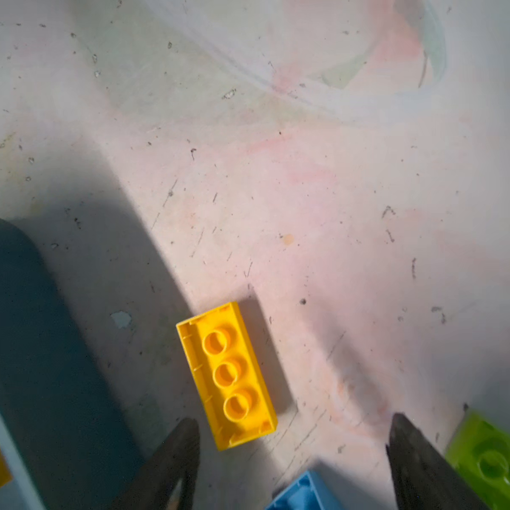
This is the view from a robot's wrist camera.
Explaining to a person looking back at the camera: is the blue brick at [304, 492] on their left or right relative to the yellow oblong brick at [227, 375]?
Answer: left
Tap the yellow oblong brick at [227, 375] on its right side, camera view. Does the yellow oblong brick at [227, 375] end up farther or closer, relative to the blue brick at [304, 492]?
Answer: farther
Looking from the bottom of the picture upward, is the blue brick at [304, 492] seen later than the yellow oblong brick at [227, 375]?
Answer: no
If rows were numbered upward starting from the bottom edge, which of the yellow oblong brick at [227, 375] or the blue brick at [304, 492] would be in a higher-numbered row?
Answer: the yellow oblong brick
